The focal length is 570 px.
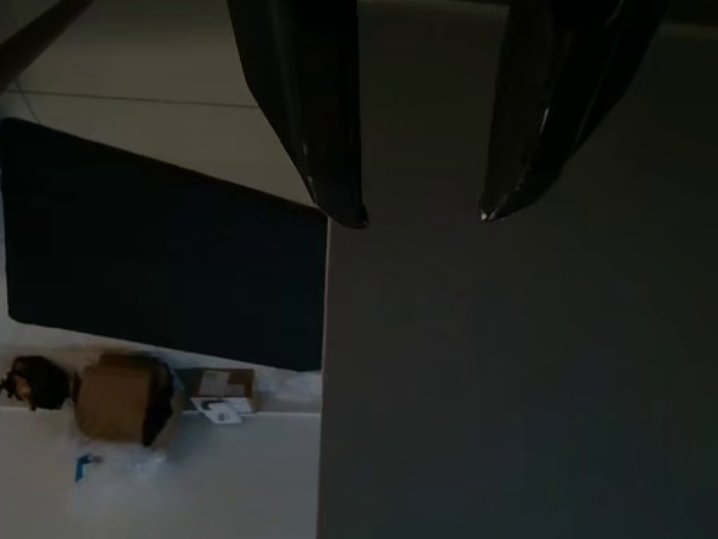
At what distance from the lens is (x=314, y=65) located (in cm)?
6.8

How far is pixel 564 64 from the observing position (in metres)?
0.07

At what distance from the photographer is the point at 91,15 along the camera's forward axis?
36.96 inches

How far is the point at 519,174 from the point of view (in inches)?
3.53
